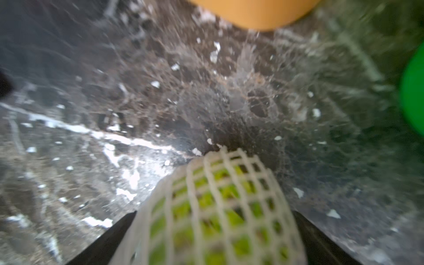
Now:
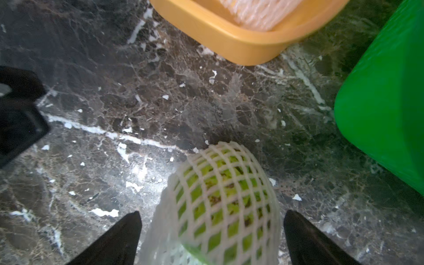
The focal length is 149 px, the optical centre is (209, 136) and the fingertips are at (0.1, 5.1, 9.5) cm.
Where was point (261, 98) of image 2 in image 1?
[283, 78]
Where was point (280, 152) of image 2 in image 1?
[310, 154]
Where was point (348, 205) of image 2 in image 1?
[413, 227]
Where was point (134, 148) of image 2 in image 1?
[122, 150]
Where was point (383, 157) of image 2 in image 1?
out of view
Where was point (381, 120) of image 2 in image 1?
out of view
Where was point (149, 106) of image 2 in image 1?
[136, 97]
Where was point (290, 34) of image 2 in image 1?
out of view
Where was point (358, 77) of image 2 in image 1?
out of view
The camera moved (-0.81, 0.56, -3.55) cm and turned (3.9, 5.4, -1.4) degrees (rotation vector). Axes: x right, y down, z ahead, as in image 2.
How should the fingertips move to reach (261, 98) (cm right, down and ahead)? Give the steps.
In image 1: (283, 78)
Lens distortion: small
Corrected for the turn = (283, 78) rotated by (-3.9, -5.4, 1.4) degrees = (266, 93)
Parallax in x = 266 - 261 = 5 px, too small to triangulate
Estimated depth ≈ 14.4 cm
Right of the camera ≈ 5.0 cm
Down from the camera ≈ -3.4 cm
Offset = (right, down, depth) - fingertips = (5.0, -3.4, 14.4) - (0.1, 5.1, 9.5) = (4.9, -8.5, 4.9) cm
Would closing now pinch that exact spot? no
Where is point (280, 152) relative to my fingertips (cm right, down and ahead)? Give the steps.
In image 1: (310, 154)
Lens distortion: small
Corrected for the turn = (310, 154) rotated by (-3.9, -5.4, 1.4) degrees = (291, 165)
Parallax in y = 165 - 152 = 13 px
Pixels from centre = 165 - 136 = 29 px
Depth = (focal length × move down - pixels from centre × move ahead) / parallax = (149 × 0.56 - 29 × (-3.55)) / 13 = (83.44 - (-102.95)) / 13 = 186.39 / 13 = 14.3 cm
Right of the camera = (x - centre x) × depth / focal length = (280 - 209) × 14.3 / 149 = 6.8 cm
Down from the camera = (y - centre y) × depth / focal length = (152 - 136) × 14.3 / 149 = 1.5 cm
Offset = (right, down, depth) - fingertips = (6.8, 1.5, 14.3) - (0.1, 5.1, 9.5) = (6.7, -3.6, 4.8) cm
Would closing now pinch that exact spot? no
